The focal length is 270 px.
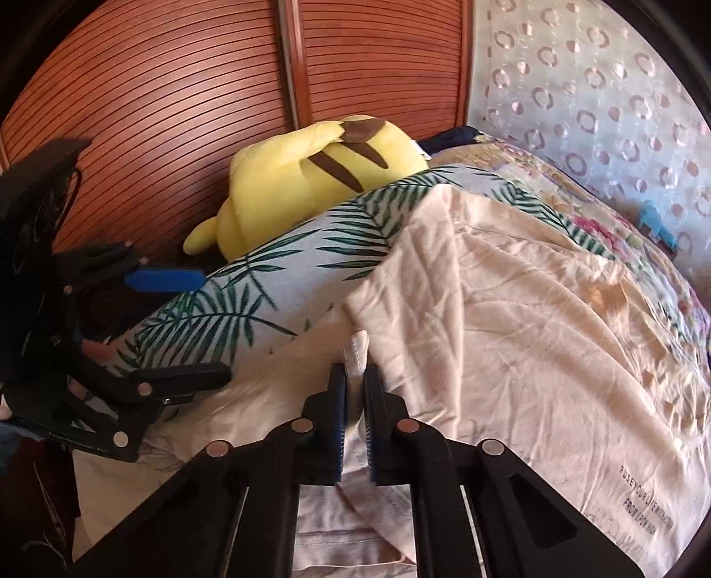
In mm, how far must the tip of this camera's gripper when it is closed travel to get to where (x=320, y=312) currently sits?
39

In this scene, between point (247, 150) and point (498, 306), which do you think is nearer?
point (498, 306)

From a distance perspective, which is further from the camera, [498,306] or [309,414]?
[498,306]

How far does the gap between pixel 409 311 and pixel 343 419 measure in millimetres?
66

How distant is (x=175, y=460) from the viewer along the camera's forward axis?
0.092 m

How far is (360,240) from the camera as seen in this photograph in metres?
0.177

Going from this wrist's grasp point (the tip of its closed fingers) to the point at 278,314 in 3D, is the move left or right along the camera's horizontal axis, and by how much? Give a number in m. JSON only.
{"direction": "left", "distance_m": 0.042}

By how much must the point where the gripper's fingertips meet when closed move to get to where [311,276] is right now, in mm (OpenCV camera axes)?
(-27, -52, 29)

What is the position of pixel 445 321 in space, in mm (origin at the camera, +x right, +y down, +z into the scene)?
(43, 9, 127)

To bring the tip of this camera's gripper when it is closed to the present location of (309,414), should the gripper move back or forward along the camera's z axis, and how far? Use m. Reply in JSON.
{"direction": "back", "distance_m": 0.046}

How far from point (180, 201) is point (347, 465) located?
0.584 metres

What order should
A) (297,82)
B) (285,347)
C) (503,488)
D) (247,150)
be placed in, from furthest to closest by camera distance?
(297,82) > (247,150) > (285,347) > (503,488)

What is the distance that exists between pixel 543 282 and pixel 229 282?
194 mm

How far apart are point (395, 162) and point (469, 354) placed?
0.335 m

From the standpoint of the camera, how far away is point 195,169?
44.3cm

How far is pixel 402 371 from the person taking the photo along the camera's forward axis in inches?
4.58

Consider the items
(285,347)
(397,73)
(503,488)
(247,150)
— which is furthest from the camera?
(397,73)

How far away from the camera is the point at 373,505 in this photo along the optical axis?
0.278 feet

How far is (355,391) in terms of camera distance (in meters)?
0.110

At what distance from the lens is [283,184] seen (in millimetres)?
301

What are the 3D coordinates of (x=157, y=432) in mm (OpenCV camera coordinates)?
(-102, 66, 102)

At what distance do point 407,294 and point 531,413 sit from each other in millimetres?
87

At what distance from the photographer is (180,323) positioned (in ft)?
0.471

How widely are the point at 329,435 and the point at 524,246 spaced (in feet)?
0.544

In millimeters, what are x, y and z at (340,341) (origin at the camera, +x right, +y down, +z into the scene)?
(-7, 18, 128)

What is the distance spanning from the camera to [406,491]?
87mm
